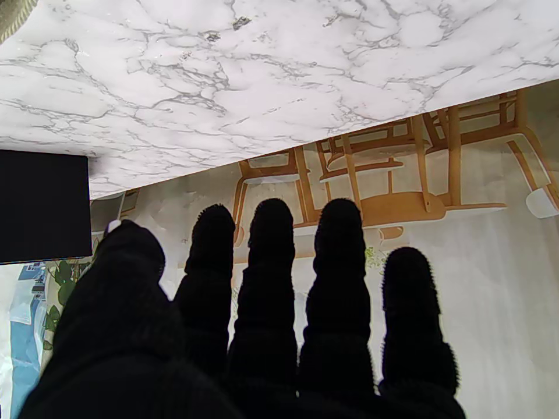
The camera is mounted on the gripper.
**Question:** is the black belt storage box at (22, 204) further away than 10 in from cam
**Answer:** yes

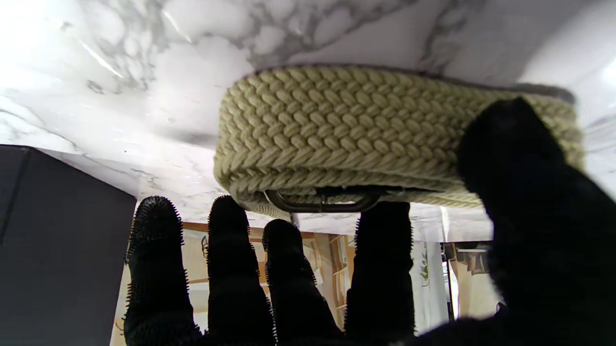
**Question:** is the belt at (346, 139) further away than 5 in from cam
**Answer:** no

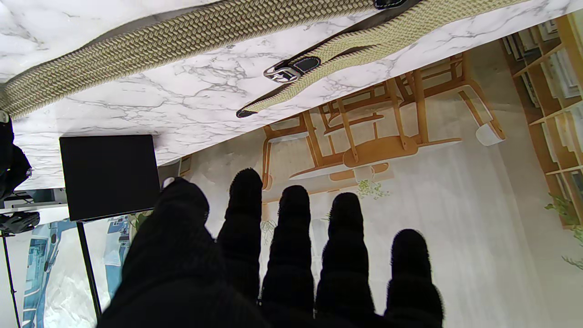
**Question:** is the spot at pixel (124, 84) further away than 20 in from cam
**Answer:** no

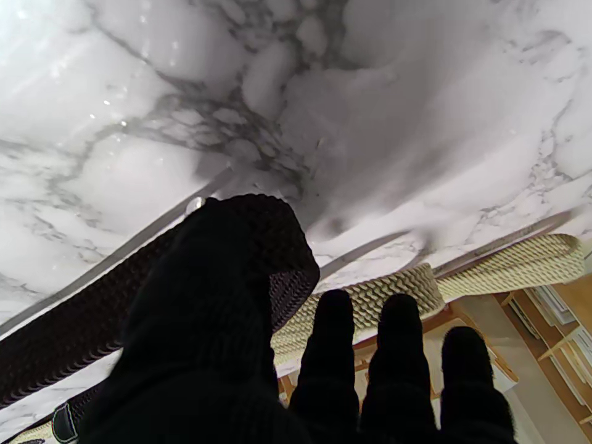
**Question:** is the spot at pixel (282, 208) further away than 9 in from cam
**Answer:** no

